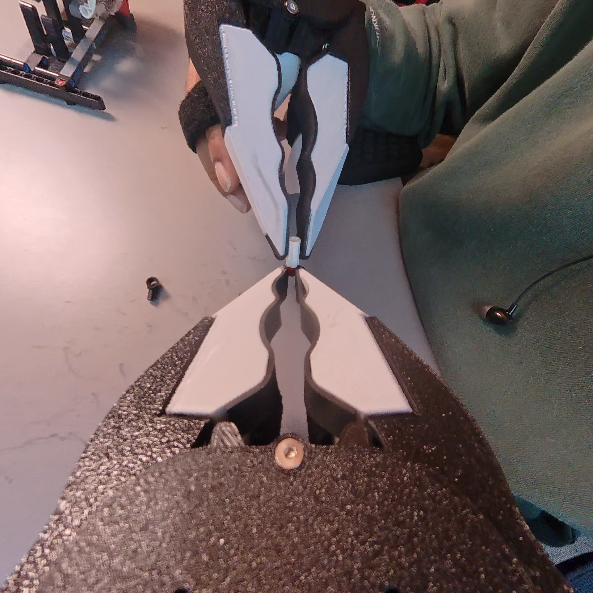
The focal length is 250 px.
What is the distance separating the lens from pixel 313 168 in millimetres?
128

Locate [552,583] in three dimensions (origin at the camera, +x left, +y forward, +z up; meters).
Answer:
(-0.041, 0.040, -0.046)

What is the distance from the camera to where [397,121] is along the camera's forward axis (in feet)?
0.922

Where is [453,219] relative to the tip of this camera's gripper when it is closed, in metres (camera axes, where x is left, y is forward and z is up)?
(-0.129, 0.052, 0.049)

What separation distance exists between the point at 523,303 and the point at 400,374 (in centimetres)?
14.9

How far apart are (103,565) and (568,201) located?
0.237 metres

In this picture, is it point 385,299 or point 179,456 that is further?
point 385,299

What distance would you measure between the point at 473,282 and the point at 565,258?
5.0 cm

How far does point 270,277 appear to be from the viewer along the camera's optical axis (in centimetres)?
12.3

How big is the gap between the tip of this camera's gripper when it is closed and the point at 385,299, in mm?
110

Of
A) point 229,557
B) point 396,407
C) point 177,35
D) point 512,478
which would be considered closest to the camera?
point 229,557

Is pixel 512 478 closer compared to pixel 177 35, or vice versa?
pixel 512 478

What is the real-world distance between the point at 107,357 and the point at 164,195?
132 mm

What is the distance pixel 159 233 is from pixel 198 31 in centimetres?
12.3

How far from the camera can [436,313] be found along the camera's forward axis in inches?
8.26

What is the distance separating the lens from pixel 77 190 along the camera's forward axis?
0.604ft

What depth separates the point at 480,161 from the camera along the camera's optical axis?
7.56 inches

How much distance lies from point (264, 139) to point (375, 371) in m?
0.113

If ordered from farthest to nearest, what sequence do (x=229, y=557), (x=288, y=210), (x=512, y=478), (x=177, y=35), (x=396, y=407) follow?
(x=177, y=35)
(x=512, y=478)
(x=288, y=210)
(x=396, y=407)
(x=229, y=557)

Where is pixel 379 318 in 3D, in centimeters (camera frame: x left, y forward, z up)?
(-7.1, 21.5, -1.9)

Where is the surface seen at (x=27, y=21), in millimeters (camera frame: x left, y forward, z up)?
(216, 200, 221)

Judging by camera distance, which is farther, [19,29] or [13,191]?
[19,29]

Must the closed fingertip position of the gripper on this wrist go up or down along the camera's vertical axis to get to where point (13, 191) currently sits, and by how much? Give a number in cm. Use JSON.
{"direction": "up", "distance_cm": 5.7}

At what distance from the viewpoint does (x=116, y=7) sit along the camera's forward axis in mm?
236

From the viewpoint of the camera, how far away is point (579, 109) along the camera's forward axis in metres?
0.151

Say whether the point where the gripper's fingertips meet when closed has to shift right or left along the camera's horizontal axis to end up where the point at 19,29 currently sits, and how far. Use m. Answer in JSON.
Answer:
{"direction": "left", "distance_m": 0.259}

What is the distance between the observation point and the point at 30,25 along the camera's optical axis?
0.202 m
